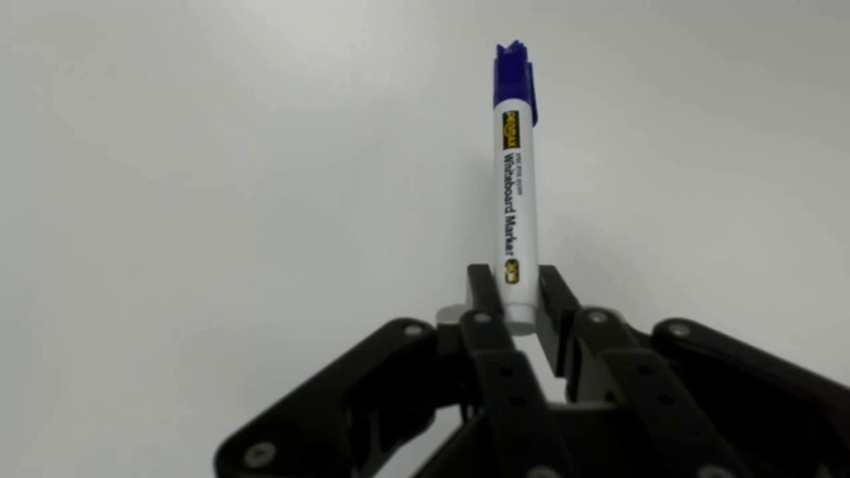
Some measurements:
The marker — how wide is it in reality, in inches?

0.5 inches wide.

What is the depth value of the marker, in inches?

The camera is 7.4 inches from the marker.

